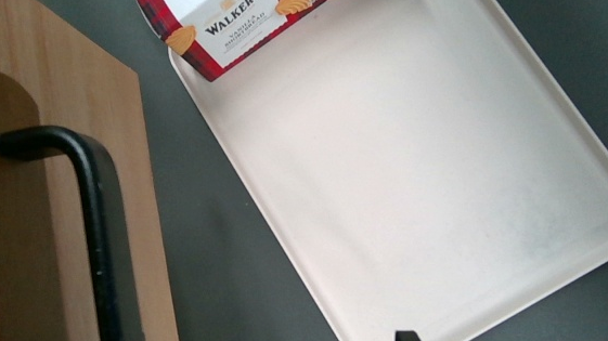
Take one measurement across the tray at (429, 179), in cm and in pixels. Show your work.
Real size ≈ 31.9 cm
Edges: (328, 3), (515, 313)
Size in pixels = √((515 − 328)² + (313 − 3)²) = 362 px
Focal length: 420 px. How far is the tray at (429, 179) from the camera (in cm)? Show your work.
Depth = focal length × real size / size in pixels = 420 × 31.9 / 362 = 37.0 cm
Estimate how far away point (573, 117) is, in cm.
34.3
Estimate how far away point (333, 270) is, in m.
0.37
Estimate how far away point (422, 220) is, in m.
0.36
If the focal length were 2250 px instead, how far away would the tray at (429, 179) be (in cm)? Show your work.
Depth = focal length × real size / size in pixels = 2250 × 31.9 / 362 = 198.3 cm
